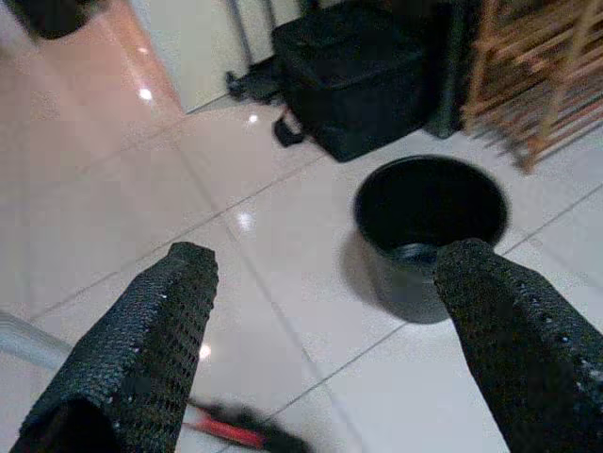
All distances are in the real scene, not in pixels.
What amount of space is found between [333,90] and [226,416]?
724 mm

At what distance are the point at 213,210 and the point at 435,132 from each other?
24.86 inches

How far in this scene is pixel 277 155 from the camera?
1.11m

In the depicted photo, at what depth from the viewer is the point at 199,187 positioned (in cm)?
109.6

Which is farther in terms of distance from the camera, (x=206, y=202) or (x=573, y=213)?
(x=206, y=202)

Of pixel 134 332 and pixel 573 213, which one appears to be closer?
pixel 134 332

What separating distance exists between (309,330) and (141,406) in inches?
29.30

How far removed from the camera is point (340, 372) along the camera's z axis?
0.72m

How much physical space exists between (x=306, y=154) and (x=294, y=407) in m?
0.66

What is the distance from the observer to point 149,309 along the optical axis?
0.219 ft

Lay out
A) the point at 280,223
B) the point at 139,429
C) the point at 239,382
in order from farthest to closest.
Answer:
the point at 280,223 → the point at 239,382 → the point at 139,429

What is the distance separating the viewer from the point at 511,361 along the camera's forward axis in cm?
7.1

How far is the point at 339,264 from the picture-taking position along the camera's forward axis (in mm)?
850

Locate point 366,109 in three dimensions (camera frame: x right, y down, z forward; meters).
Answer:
(0.159, -0.279, 0.929)

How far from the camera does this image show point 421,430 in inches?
24.92

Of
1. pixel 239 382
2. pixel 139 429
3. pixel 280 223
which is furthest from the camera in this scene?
pixel 280 223

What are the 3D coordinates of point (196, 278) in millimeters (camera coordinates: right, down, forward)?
(-25, 13, 89)

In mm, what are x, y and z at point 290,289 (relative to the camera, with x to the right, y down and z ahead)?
(-23, 148, 842)

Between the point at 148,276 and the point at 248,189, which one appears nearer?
the point at 148,276

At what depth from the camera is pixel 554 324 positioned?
63 millimetres

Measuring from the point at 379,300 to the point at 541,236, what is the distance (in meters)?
0.37

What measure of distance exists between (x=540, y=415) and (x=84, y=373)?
7.4 cm

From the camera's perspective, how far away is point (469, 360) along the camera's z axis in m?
0.09
